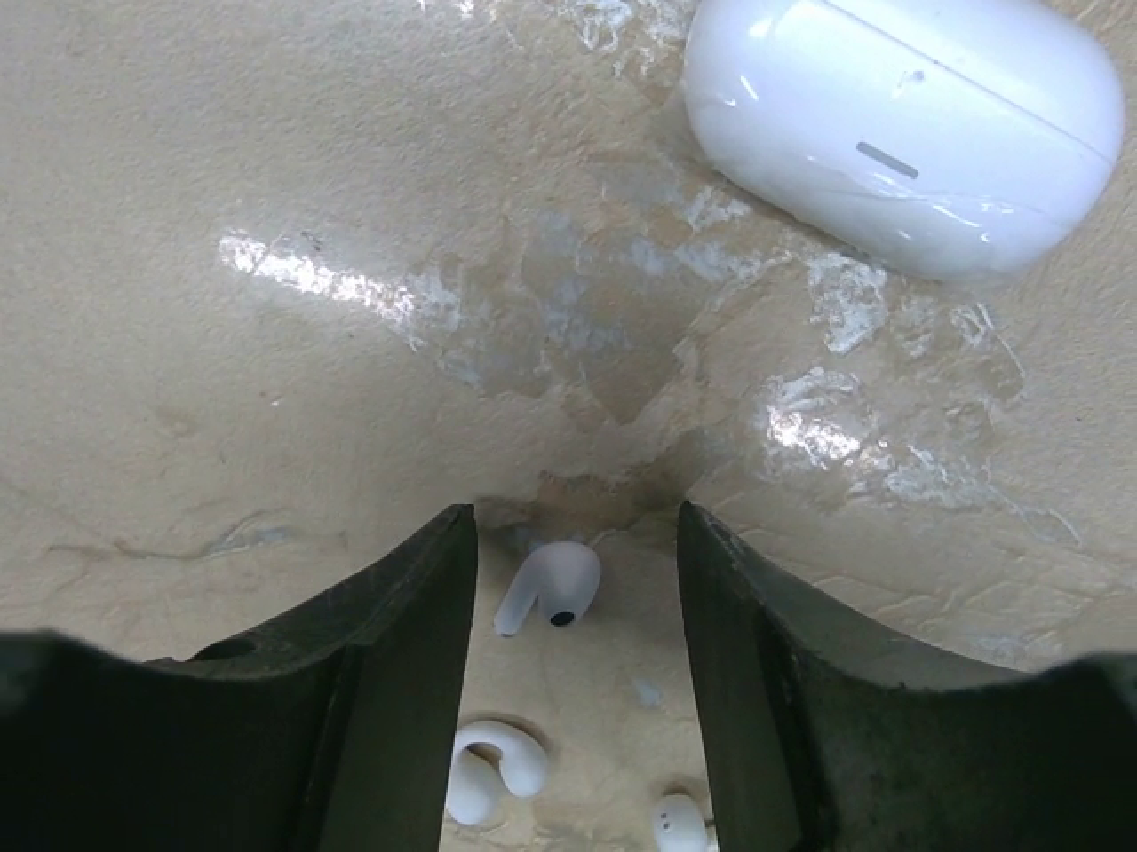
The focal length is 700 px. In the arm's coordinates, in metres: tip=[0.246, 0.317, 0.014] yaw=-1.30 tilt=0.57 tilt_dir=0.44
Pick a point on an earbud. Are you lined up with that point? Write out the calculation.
Earbud: at (558, 577)
Spot straight below the gripper: (577, 513)
Gap right in the image ≈ -0.004 m
Gap up in the image ≈ -0.013 m
Image right, in the arm's axes = (cos(yaw), sin(yaw)) = (cos(-1.30), sin(-1.30)) = (0.267, -0.964)
Image up, in the arm's axes = (-sin(yaw), cos(yaw)) = (0.964, 0.267)
Move = gap right × image right + gap up × image up = -0.004 × (0.267, -0.964) + (-0.013) × (0.964, 0.267) = (-0.014, 0.000) m
Target = tip + move = (0.246, 0.317) + (-0.014, 0.000) = (0.232, 0.317) m
Length of the move = √((-0.014)² + 0.000²) = 0.014 m
Lined up (within 0.02 m)? 0.014 < 0.02, so yes
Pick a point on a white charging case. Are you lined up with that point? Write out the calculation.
White charging case: at (942, 134)
Spot straight below the gripper: (577, 513)
Gap right in the image ≈ 0.055 m
Gap up in the image ≈ 0.074 m
Image right, in the arm's axes = (cos(yaw), sin(yaw)) = (cos(-1.30), sin(-1.30)) = (0.267, -0.964)
Image up, in the arm's axes = (-sin(yaw), cos(yaw)) = (0.964, 0.267)
Move = gap right × image right + gap up × image up = 0.055 × (0.267, -0.964) + 0.074 × (0.964, 0.267) = (0.086, -0.033) m
Target = tip + move = (0.246, 0.317) + (0.086, -0.033) = (0.332, 0.284) m
Length of the move = √(0.086² + (-0.033)²) = 0.092 m
Lined up (within 0.02 m)? 0.092 ≥ 0.02, so no
